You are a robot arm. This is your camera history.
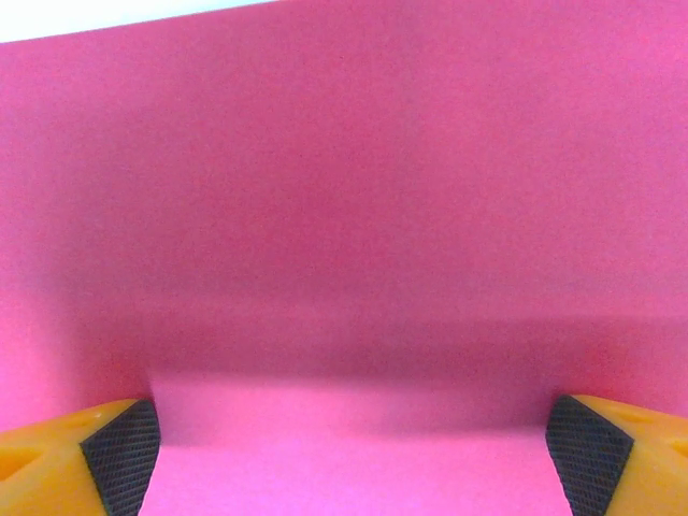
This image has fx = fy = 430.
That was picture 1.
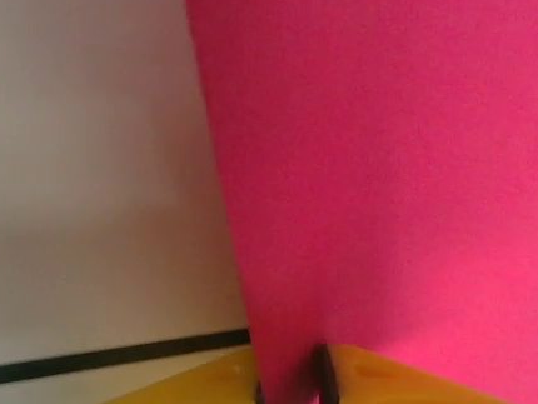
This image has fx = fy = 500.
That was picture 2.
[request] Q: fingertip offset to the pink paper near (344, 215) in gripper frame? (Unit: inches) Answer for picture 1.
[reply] 0.1 left; 1.7 up; 0.4 forward
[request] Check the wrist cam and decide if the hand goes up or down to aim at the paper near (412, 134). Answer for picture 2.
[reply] up
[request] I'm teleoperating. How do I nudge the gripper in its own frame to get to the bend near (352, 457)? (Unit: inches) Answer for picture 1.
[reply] 0.0 right; 0.4 down; 0.1 back
